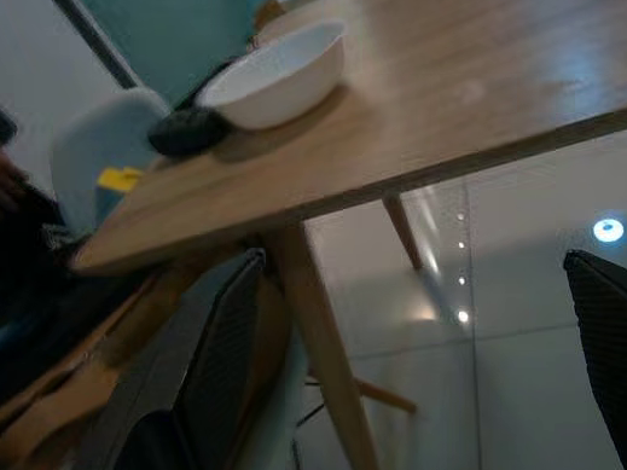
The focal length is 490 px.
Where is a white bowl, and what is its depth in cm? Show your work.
Pixel: (270, 87)
Opposite edges: (221, 114), (343, 46)
Apparent size = √((343 − 221)² + (114 − 46)²) = 140 px
Physical size ≈ 12.5 cm
Depth = focal length × physical size / apparent size = 490 × 12.5 / 140 = 43.8 cm
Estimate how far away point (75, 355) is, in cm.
40.3
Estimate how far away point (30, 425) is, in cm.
35.3
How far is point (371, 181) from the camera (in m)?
0.31
